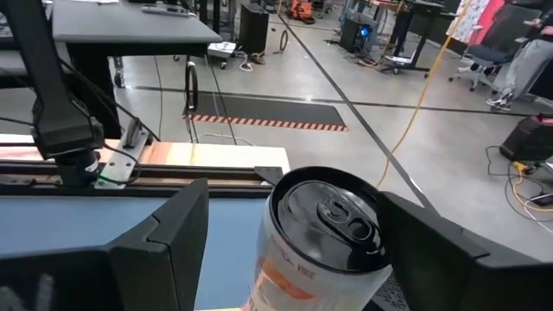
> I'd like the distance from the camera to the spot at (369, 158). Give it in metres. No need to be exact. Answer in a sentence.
The distance from the camera to the spot at (369, 158) is 2.2 m.
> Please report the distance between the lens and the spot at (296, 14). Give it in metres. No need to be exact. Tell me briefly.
The spot at (296, 14) sits 5.2 m from the camera.
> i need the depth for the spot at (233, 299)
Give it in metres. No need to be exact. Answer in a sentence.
The range from the camera to the spot at (233, 299) is 0.4 m.
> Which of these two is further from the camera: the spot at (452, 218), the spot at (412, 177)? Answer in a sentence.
Given the spot at (452, 218) and the spot at (412, 177), the farther one from the lens is the spot at (412, 177).
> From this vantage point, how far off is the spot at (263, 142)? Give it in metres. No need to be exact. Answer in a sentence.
In this image, the depth of the spot at (263, 142) is roughly 2.2 m.
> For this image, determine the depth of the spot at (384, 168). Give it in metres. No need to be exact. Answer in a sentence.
The image puts the spot at (384, 168) at a depth of 2.1 m.
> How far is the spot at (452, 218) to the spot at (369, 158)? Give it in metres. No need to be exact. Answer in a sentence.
Measured in 3D, the distance from the spot at (452, 218) to the spot at (369, 158) is 0.7 m.
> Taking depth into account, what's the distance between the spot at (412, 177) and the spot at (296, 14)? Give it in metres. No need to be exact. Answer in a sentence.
distance from the spot at (412, 177) to the spot at (296, 14) is roughly 4.3 m
